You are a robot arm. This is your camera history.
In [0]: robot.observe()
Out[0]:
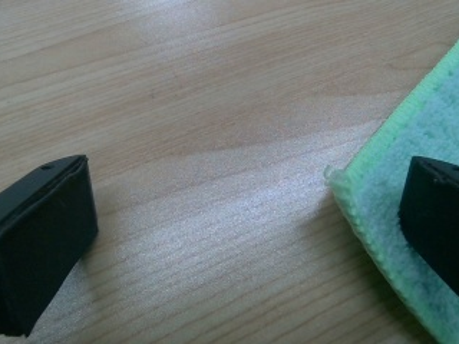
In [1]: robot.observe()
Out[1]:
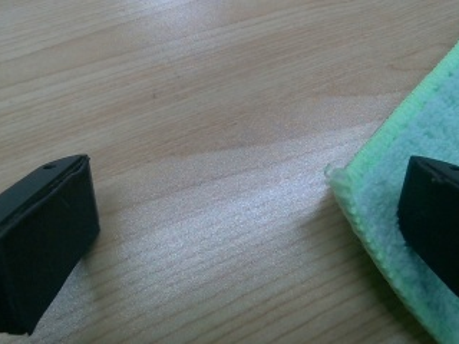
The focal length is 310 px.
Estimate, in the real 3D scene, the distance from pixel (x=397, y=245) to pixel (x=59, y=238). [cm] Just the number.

8.5

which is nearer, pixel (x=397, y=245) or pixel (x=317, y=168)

pixel (x=397, y=245)

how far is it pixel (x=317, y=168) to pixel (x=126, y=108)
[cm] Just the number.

7.1

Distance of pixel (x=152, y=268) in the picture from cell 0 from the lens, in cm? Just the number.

9.1

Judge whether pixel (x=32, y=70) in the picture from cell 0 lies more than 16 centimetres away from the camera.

nope

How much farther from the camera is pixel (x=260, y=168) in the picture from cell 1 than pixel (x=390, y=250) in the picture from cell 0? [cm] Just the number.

2.1

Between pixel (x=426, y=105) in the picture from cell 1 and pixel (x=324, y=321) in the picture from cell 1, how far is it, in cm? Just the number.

7.6

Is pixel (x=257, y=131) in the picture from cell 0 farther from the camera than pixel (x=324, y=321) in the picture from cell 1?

yep

